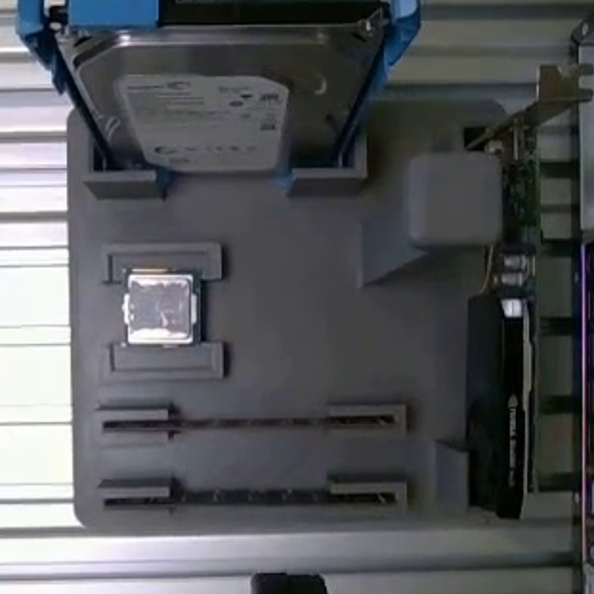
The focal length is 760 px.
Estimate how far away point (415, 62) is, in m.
0.376
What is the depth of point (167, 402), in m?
0.366
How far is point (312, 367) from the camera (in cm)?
36.8
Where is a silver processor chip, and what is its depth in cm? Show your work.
Pixel: (161, 298)
Edge pixels: (125, 308), (197, 308)
Span in pixels = 197 − 125 = 72 px
Physical span ≈ 3.4 cm
Depth = focal length × physical span / span in pixels = 760 × 3.4 / 72 = 35.9 cm
